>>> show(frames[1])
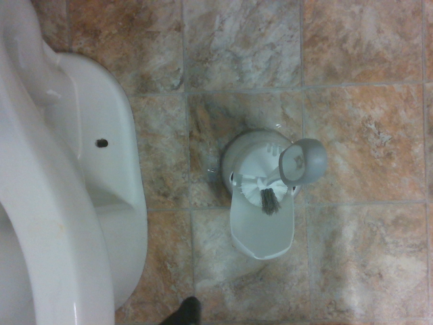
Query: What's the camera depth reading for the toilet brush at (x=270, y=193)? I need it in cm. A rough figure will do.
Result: ~61 cm
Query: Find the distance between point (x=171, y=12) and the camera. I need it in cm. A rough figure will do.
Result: ~71 cm
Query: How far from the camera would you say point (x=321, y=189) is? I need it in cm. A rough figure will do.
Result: ~71 cm
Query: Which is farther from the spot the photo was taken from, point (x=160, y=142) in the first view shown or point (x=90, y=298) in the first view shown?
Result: Point (x=160, y=142) in the first view shown
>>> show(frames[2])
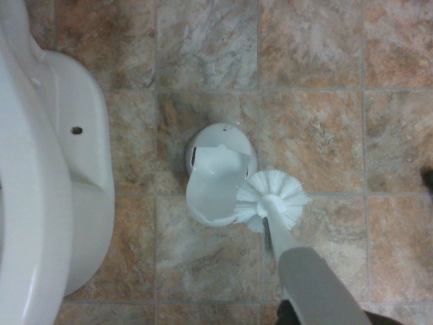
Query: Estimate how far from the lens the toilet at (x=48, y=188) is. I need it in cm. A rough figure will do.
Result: ~42 cm
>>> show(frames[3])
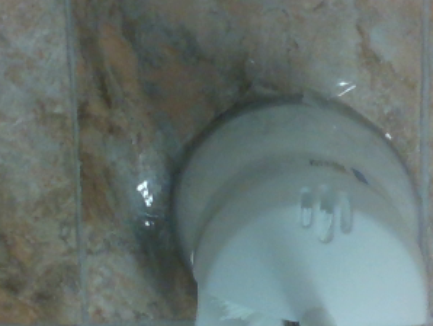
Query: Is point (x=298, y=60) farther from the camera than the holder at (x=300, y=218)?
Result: Yes
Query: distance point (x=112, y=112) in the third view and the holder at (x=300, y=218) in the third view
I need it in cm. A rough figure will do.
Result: ~20 cm
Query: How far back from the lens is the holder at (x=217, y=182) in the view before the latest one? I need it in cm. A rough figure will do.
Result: ~71 cm
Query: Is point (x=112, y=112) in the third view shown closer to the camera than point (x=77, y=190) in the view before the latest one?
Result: Yes
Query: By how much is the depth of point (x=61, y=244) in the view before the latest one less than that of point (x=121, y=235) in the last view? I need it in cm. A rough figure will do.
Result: 9 cm
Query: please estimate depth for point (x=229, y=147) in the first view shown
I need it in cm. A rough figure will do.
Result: ~71 cm
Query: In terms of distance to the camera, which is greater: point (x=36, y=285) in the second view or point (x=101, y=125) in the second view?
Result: Point (x=101, y=125) in the second view
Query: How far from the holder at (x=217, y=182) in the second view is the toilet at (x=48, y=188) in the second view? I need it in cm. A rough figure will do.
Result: ~34 cm
